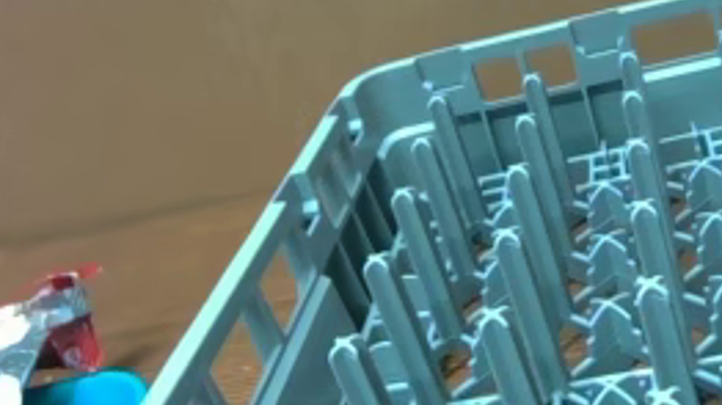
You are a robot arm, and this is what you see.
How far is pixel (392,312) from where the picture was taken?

The distance from the camera to pixel (392,312) is 36 cm.

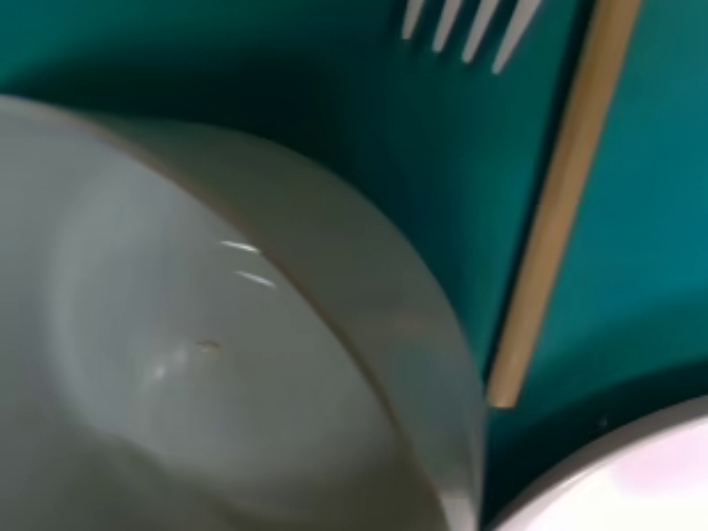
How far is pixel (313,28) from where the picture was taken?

The distance from the camera to pixel (313,28) is 14 cm.

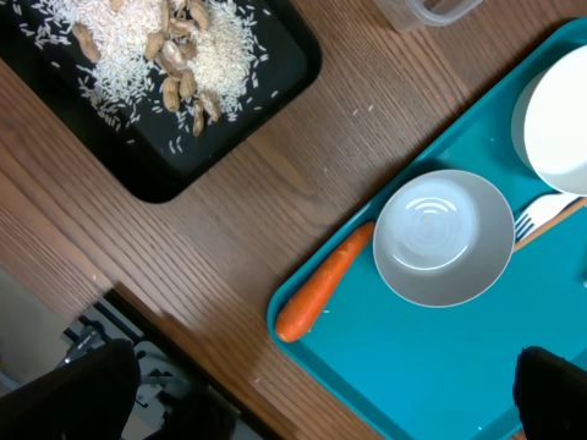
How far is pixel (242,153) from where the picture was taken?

The distance from the camera to pixel (242,153) is 35 cm.

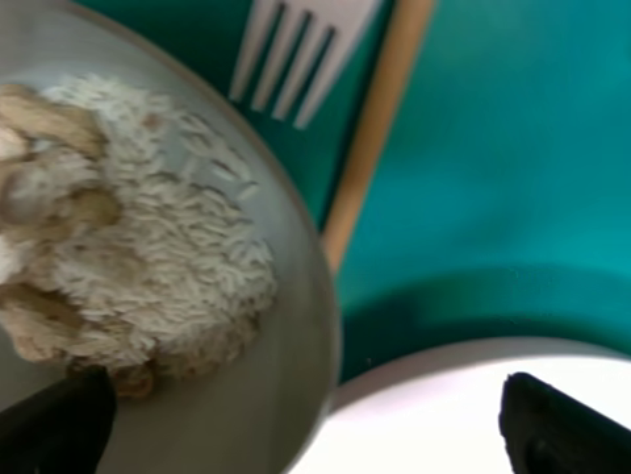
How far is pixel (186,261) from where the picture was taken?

The distance from the camera to pixel (186,261) is 12 cm.

